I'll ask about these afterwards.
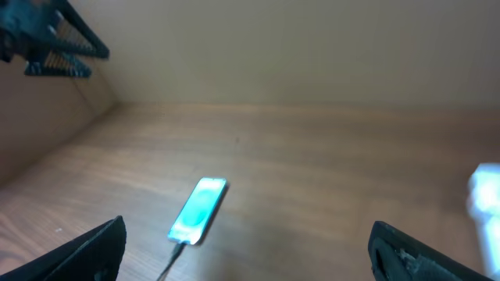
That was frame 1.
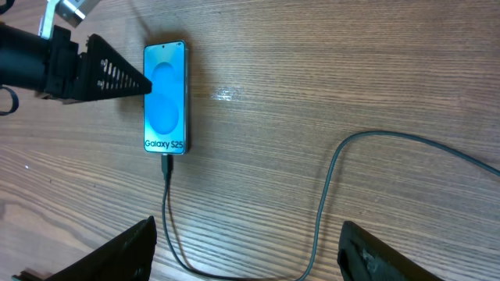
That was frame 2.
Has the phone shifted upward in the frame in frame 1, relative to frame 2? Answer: No
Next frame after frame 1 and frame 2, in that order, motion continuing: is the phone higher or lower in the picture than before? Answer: Higher
